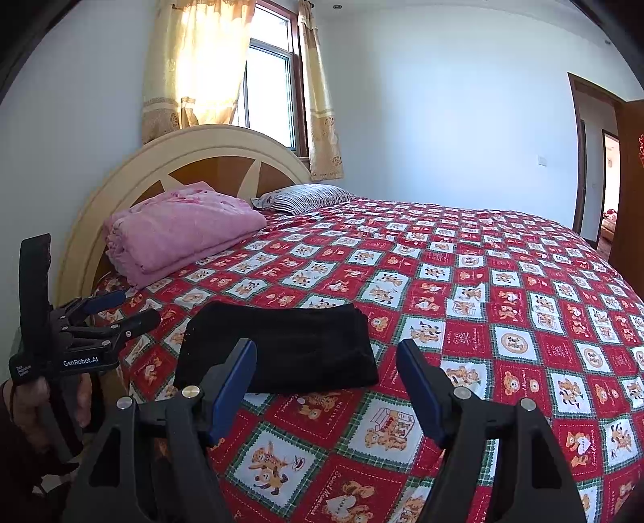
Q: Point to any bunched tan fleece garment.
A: The camera can't see the bunched tan fleece garment from here.
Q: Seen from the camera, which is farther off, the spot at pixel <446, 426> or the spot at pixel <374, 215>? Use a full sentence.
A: Comparing how far the spot at pixel <446, 426> and the spot at pixel <374, 215> are from the camera, the farther is the spot at pixel <374, 215>.
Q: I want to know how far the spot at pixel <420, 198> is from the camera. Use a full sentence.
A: From the viewpoint of this photo, the spot at pixel <420, 198> is 218.6 cm away.
